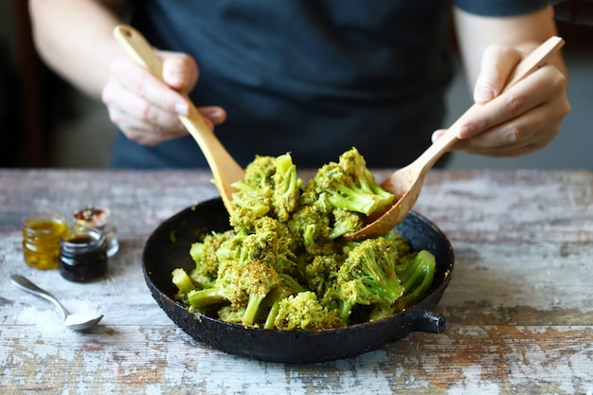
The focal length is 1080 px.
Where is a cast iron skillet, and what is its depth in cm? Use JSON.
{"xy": [285, 341], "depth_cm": 82.7}
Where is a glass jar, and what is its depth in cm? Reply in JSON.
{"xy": [43, 240], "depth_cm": 99.7}
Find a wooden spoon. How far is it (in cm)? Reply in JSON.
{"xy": [429, 157], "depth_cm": 95.5}
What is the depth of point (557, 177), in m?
1.197
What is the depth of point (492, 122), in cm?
95.8
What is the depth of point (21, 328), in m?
0.912
